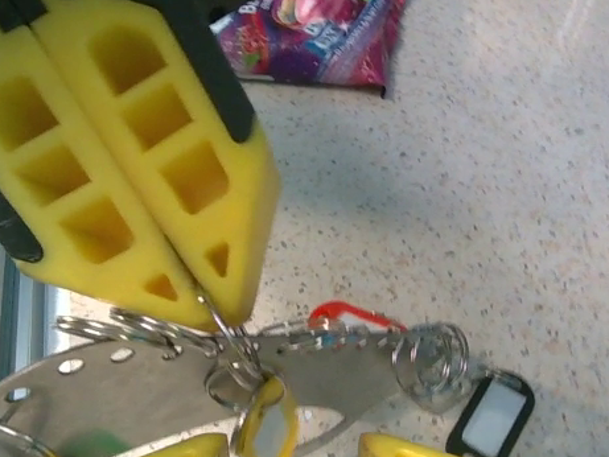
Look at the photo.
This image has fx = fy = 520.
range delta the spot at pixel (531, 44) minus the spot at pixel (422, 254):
11.4cm
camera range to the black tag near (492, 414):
20.5cm
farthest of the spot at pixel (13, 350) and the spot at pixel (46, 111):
The spot at pixel (13, 350)
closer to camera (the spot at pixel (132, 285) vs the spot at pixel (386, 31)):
The spot at pixel (132, 285)
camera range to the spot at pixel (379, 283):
24.7cm
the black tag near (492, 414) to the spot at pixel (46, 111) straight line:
19.2cm
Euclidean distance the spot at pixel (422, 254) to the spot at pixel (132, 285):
18.6cm
